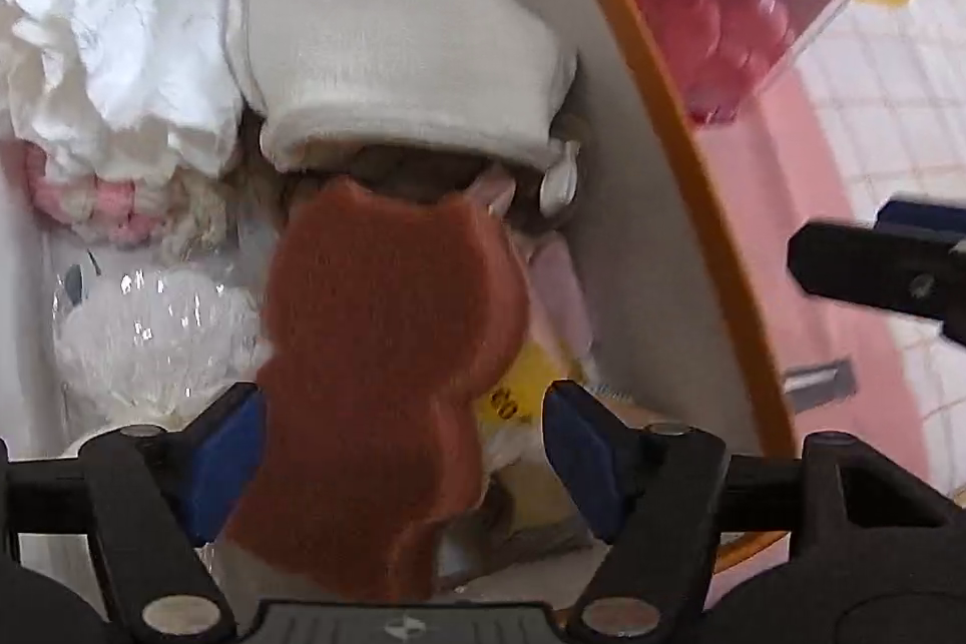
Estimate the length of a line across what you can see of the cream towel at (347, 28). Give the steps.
True size ~ 12.3 cm
Edges: (225, 3), (575, 75)
Size in the image = sqrt((575 - 225)**2 + (75 - 3)**2) = 357 px
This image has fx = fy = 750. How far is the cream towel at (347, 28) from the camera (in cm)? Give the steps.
Distance from the camera = focal length * true size / size in the image = 750 * 12.3 / 357 = 25.8 cm
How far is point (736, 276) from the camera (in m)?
0.189
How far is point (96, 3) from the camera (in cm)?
21.2
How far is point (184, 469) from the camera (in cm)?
10.2
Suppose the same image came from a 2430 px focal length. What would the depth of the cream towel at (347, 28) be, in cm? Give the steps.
Distance from the camera = focal length * true size / size in the image = 2430 * 12.3 / 357 = 83.7 cm
